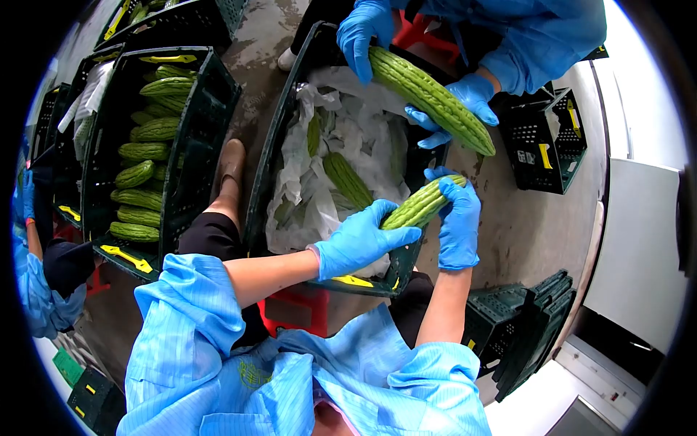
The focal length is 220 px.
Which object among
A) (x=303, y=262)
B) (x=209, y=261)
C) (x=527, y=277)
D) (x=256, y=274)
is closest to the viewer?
(x=209, y=261)

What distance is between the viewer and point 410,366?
294 millimetres

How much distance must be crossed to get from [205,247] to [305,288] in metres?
0.442

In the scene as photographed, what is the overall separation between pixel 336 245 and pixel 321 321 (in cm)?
46.5

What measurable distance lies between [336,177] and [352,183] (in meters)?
0.047

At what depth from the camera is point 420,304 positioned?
41.5cm

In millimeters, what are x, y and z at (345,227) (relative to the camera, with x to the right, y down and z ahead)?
(-12, 10, 317)

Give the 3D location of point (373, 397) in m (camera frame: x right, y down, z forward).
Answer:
(0.027, 0.237, 0.232)

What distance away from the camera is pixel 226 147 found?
2.021ft

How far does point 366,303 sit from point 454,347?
57.2 cm

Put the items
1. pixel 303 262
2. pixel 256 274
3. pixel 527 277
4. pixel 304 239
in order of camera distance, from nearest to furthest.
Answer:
pixel 256 274 < pixel 303 262 < pixel 304 239 < pixel 527 277

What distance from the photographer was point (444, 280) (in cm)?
32.1

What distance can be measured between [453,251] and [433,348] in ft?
0.519

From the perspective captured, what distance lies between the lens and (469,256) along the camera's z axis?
0.282 metres

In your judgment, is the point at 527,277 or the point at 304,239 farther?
the point at 527,277

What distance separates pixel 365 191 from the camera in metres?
0.619

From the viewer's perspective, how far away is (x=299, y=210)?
65.1cm

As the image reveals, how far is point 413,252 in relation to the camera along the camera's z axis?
1.717 feet

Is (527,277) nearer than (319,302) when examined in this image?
No

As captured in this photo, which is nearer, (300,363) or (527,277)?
(300,363)

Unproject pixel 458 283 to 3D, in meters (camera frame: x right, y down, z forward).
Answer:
(0.156, 0.094, 0.298)

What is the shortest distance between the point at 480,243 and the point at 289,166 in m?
0.906

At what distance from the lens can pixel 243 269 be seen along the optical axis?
0.249 meters
